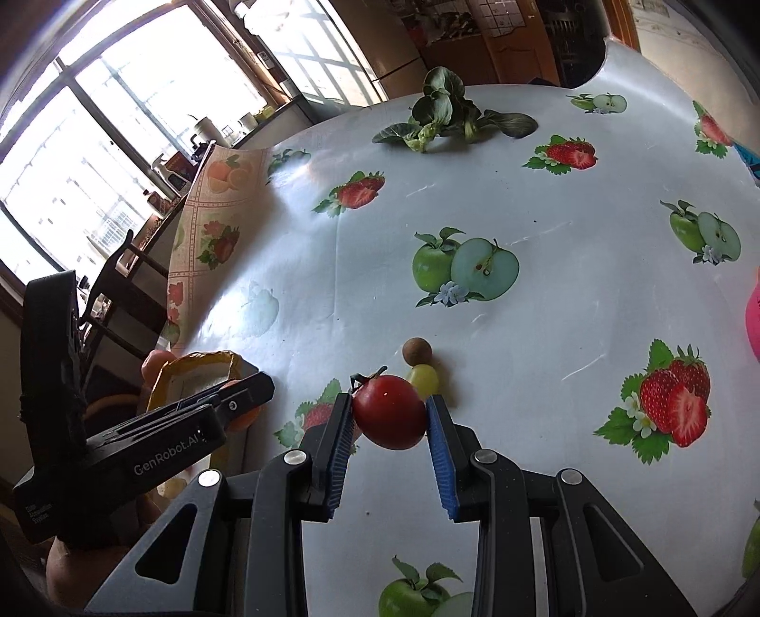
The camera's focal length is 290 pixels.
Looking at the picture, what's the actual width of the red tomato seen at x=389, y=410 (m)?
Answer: 0.027
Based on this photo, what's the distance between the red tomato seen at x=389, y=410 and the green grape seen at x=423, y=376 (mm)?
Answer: 87
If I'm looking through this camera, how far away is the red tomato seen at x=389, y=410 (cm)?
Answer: 10.9
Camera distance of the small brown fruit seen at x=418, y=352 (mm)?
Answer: 205
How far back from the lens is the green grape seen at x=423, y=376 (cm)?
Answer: 19.2
